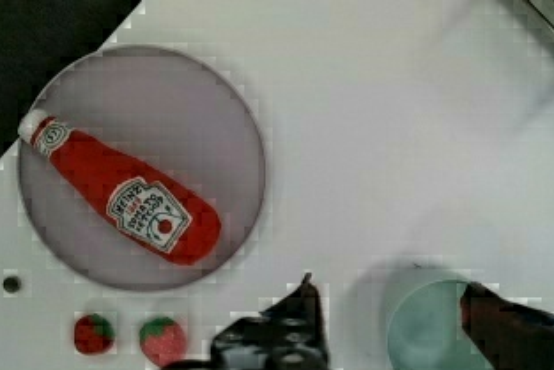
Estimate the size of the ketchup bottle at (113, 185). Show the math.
Real size ≈ 21.5 cm
Endpoints: (19, 129), (213, 246)
Size in pixels = √((213 - 19)² + (246 - 129)²) = 227 px
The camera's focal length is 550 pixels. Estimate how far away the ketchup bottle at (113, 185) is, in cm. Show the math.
Distance from the camera = focal length · real size / size in pixels = 550 · 21.5 / 227 = 52.1 cm
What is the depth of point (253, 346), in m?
0.115
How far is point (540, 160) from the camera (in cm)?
58.0
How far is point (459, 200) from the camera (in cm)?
58.0
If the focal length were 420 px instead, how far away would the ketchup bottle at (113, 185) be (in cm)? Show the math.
Distance from the camera = focal length · real size / size in pixels = 420 · 21.5 / 227 = 39.8 cm
